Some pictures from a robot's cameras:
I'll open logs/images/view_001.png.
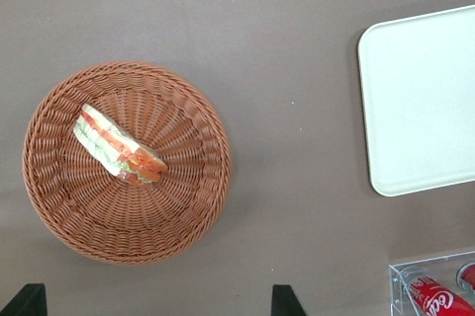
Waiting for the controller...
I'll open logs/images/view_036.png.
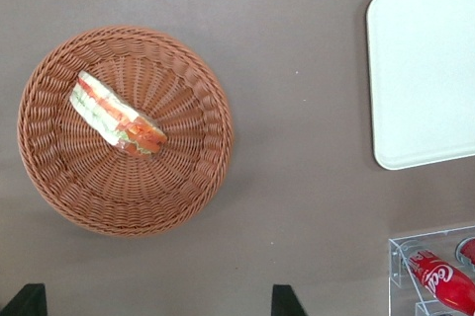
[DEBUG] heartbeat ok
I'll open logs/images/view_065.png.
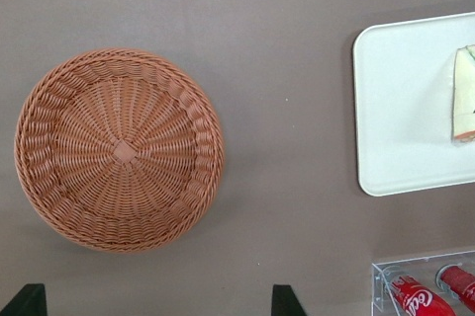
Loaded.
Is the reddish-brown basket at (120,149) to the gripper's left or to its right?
Left for the reddish-brown basket at (120,149).
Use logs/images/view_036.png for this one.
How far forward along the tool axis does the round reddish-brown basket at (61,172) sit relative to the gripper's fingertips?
40.8 cm along the approach axis.
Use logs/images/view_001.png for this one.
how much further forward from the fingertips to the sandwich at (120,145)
31.9 cm.
